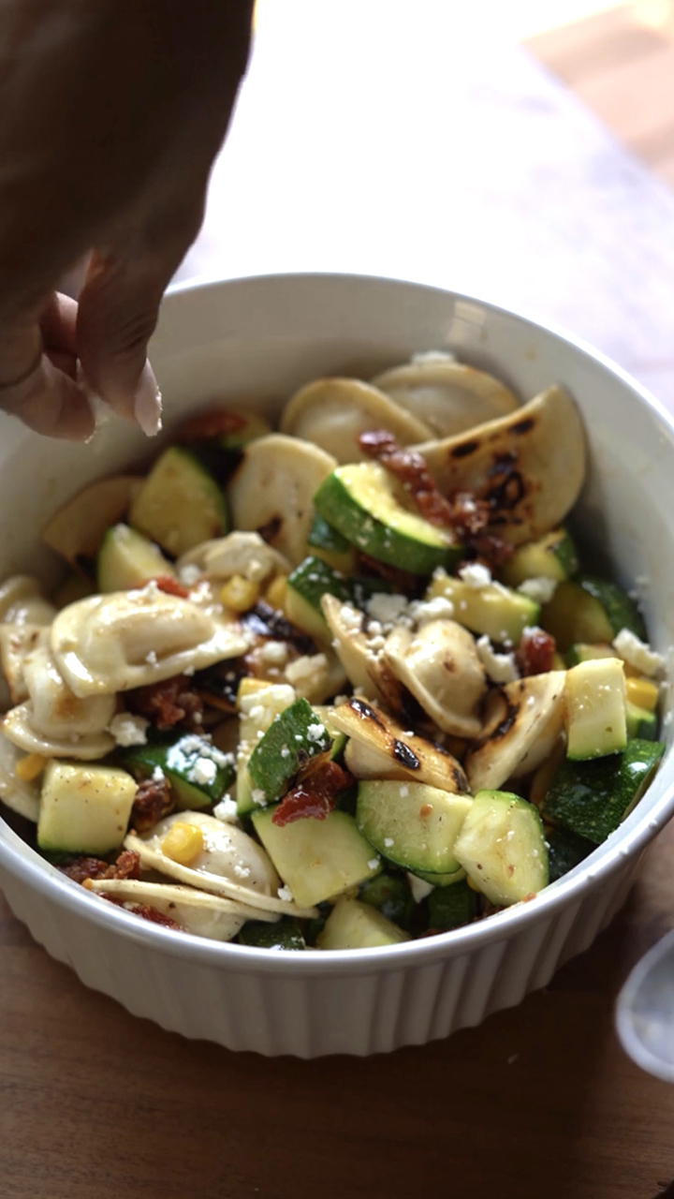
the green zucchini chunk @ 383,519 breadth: 18mm
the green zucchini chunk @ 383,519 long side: 38mm
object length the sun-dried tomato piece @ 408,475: 33mm
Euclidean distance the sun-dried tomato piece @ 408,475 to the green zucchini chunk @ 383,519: 26mm
